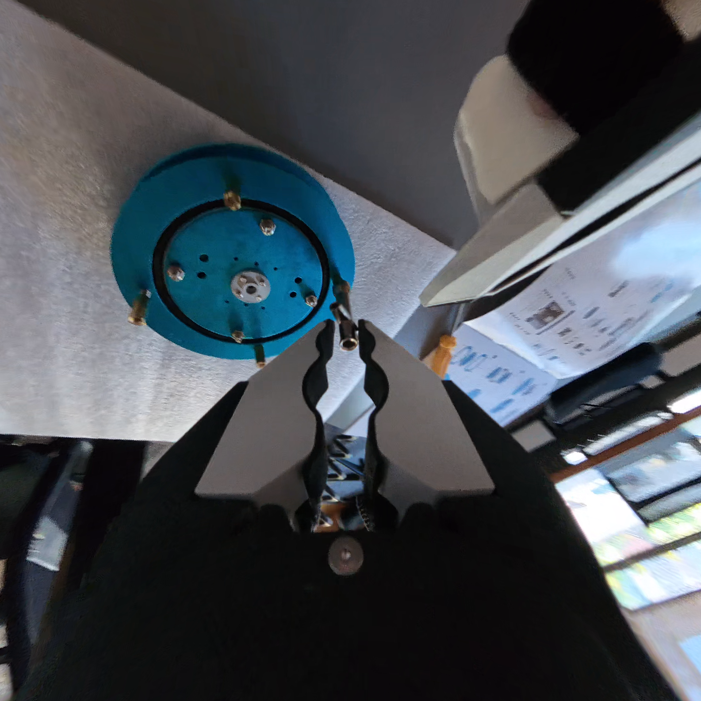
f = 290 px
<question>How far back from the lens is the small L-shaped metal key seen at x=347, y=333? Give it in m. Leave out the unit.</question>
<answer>0.139</answer>
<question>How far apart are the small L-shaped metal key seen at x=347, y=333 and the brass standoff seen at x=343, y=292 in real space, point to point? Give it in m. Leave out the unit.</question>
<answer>0.034</answer>
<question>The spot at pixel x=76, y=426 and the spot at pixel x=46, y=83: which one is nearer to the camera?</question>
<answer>spot at pixel x=46, y=83</answer>
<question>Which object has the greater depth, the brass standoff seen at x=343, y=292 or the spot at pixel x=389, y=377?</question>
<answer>brass standoff seen at x=343, y=292</answer>
